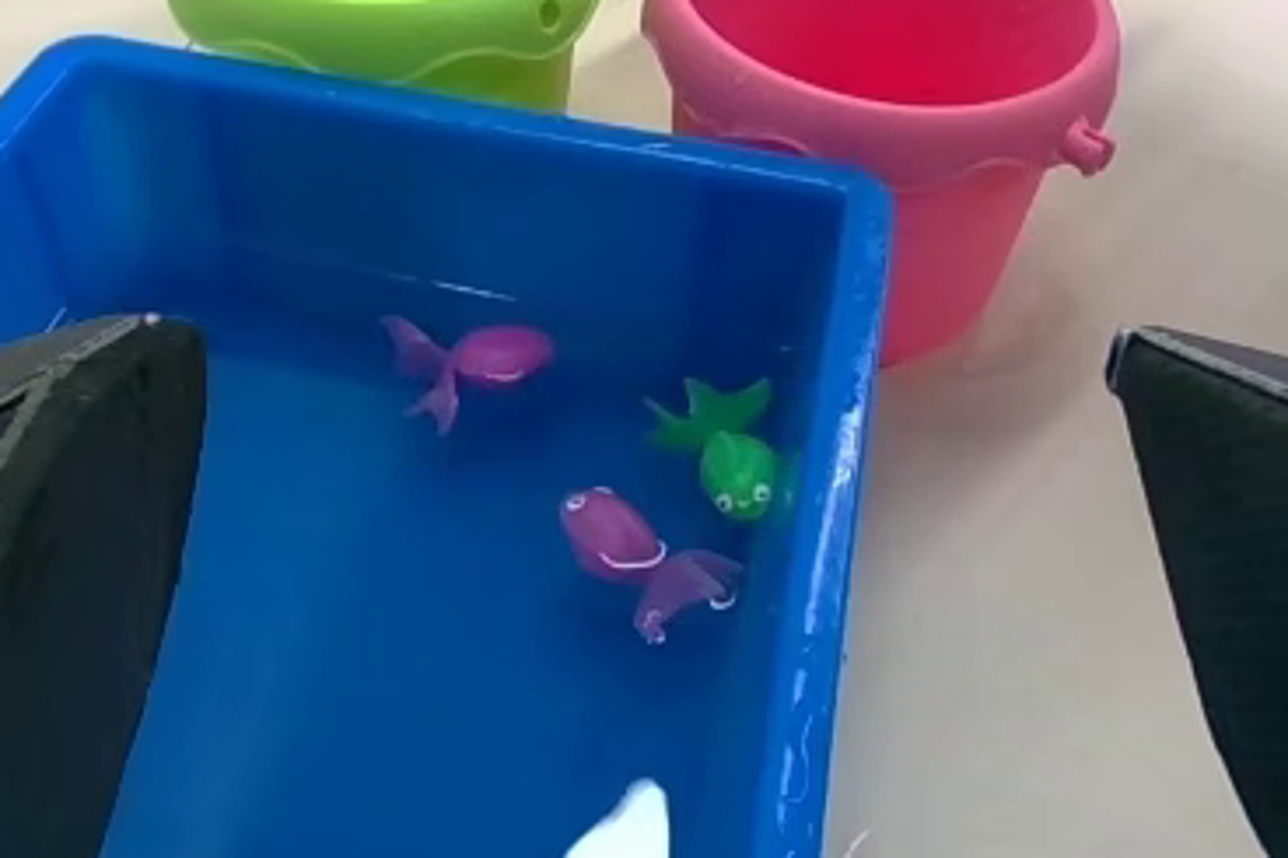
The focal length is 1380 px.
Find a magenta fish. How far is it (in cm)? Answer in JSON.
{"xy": [614, 544], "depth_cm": 29.9}
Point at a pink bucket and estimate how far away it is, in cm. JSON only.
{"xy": [894, 29], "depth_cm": 39.7}
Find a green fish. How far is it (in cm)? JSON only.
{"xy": [740, 467], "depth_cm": 29.6}
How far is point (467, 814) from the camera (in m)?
0.266
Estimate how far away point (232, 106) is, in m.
0.327
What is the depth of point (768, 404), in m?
0.323
